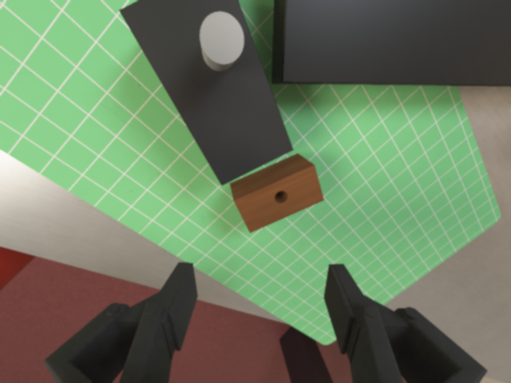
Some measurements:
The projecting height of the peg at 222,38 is 31 millimetres.
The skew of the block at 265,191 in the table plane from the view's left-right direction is 21°.
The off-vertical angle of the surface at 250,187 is 0°.
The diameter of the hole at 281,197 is 10 millimetres.
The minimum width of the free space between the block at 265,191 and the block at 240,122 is 18 millimetres.
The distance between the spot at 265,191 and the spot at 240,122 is 51 millimetres.
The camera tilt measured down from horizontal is 63°.
